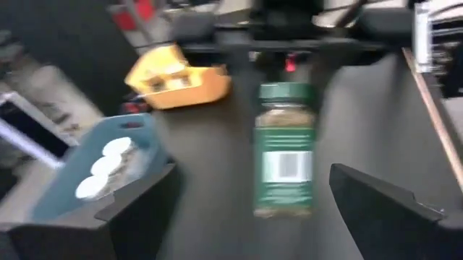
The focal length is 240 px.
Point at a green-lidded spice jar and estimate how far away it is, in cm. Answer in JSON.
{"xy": [285, 132], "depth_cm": 17.7}
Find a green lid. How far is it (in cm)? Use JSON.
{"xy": [275, 90], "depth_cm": 17.7}
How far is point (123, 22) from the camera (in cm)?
308.7
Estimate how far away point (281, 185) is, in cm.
17.5
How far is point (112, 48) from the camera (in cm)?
179.2
